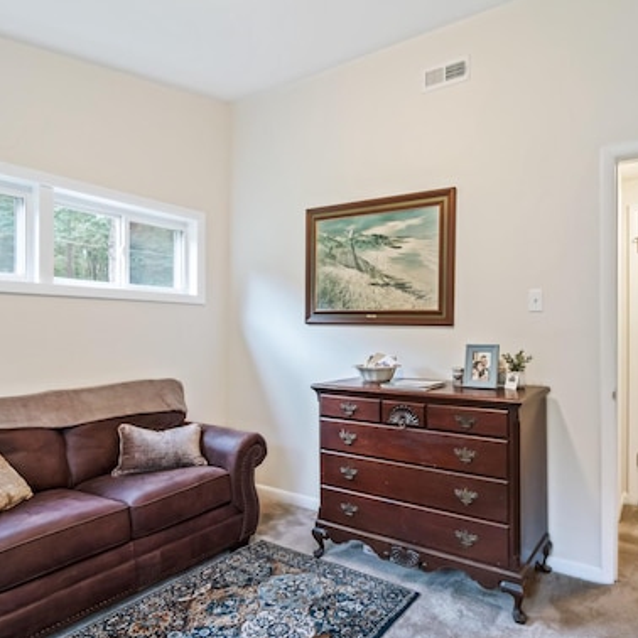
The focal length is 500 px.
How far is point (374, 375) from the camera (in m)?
2.715
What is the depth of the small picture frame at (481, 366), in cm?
249.4
